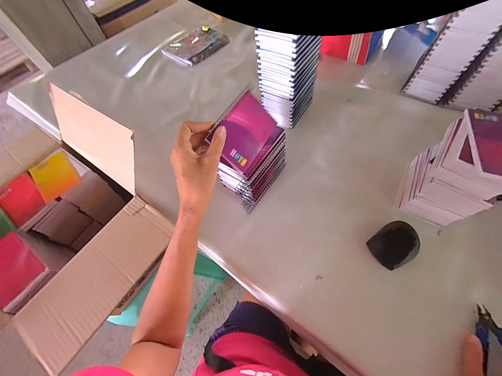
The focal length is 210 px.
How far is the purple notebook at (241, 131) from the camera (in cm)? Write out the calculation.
Opposite edges: (264, 109), (224, 159)
True size ≈ 10.9 cm
Apparent size = √((264 − 224)² + (159 − 109)²) = 64 px
Distance from the camera = focal length × true size / apparent size = 210 × 10.9 / 64 = 35.8 cm
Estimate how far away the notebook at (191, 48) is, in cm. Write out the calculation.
Opposite edges: (161, 51), (229, 39)
True size ≈ 25.3 cm
Apparent size = √((229 − 161)² + (51 − 39)²) = 69 px
Distance from the camera = focal length × true size / apparent size = 210 × 25.3 / 69 = 77.0 cm
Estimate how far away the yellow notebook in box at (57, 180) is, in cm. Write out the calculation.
Opposite edges: (37, 187), (72, 164)
True size ≈ 9.9 cm
Apparent size = √((72 − 37)² + (187 − 164)²) = 42 px
Distance from the camera = focal length × true size / apparent size = 210 × 9.9 / 42 = 49.5 cm
